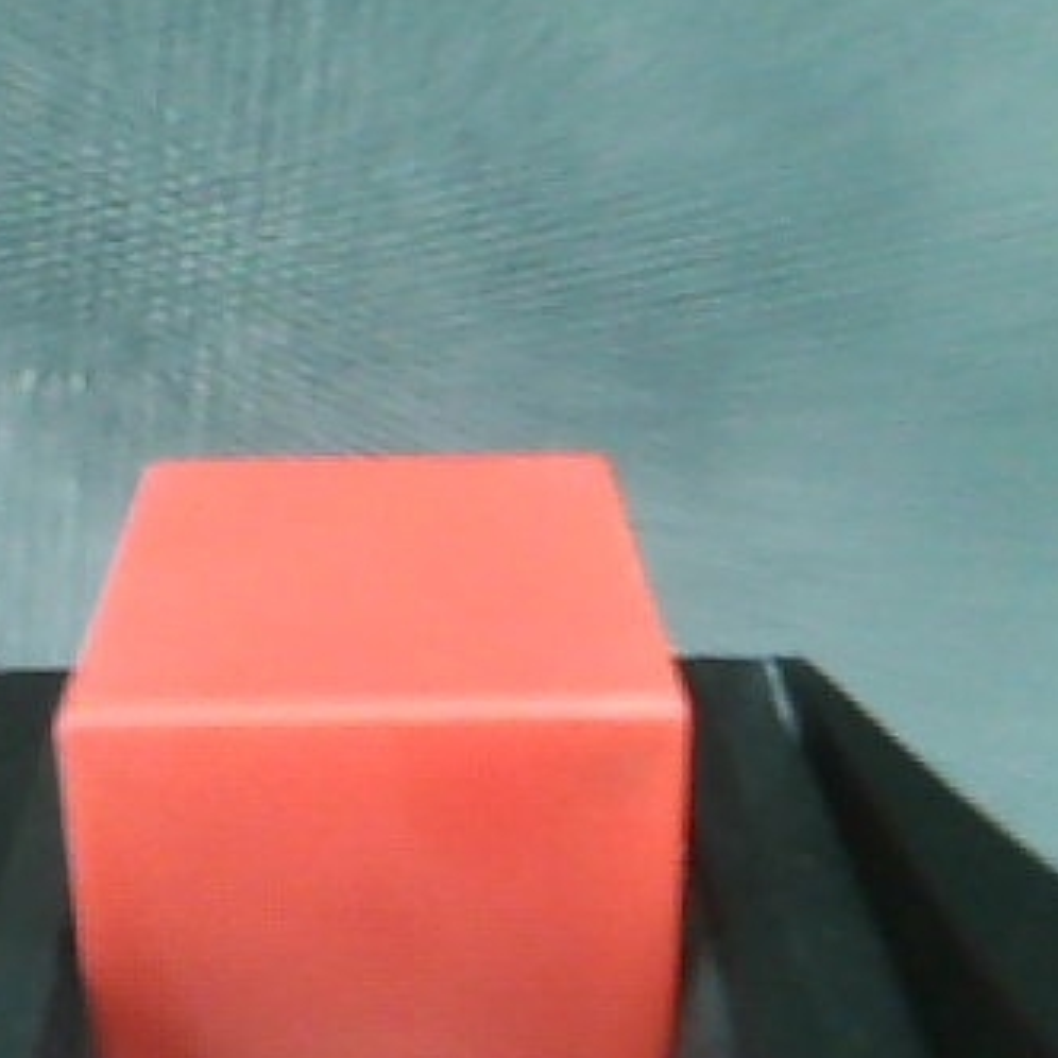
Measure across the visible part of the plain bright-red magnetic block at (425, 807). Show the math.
True span ≈ 3.2 cm
Opposite edges: (68, 807), (686, 807)
Apparent span = 686 − 68 = 618 px
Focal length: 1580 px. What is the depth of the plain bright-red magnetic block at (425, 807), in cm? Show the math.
Distance from the camera = focal length × true span / apparent span = 1580 × 3.2 / 618 = 8.2 cm
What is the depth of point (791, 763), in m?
0.100
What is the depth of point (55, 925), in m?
0.081
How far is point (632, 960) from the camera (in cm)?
8.5
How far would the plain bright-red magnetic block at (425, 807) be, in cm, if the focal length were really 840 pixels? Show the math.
Distance from the camera = focal length × true span / apparent span = 840 × 3.2 / 618 = 4.3 cm
